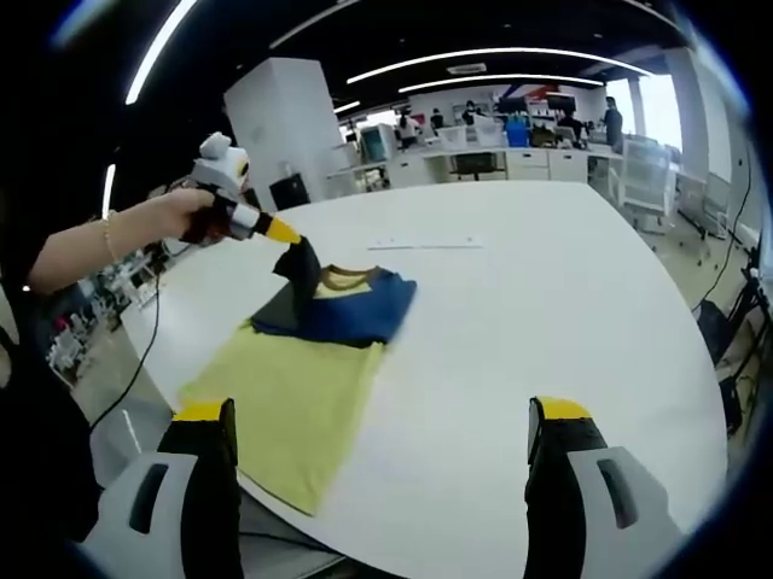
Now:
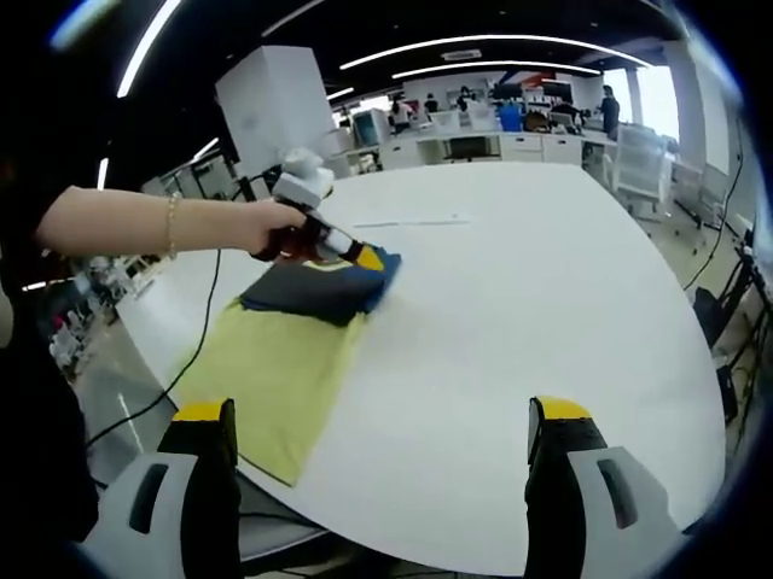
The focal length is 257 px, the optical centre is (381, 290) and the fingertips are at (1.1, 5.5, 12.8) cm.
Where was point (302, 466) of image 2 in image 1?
[321, 495]
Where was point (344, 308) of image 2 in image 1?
[362, 335]
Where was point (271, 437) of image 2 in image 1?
[290, 467]
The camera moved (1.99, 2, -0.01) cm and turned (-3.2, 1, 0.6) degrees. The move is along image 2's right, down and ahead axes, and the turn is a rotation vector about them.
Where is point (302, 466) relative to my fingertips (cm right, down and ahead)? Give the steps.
Match in image 1: (321, 495)
Lens distortion: too large to triangulate
Depth by eye: about 20.6 cm
Right of the camera: about -8.1 cm
Down from the camera: about 18.0 cm
Offset = (right, down, depth) - fingertips = (-8.1, 18.0, 20.6) - (1.1, 5.5, 12.8) = (-9.2, 12.5, 7.8) cm
Would closing now pinch that exact spot? no
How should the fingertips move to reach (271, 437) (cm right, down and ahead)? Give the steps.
Match in image 1: (290, 467)
Lens distortion: too large to triangulate
Depth by eye: about 23.9 cm
Right of the camera: about -12.6 cm
Down from the camera: about 16.9 cm
Offset = (right, down, depth) - fingertips = (-12.6, 16.9, 23.9) - (1.1, 5.5, 12.8) = (-13.7, 11.4, 11.1) cm
Would closing now pinch that exact spot? no
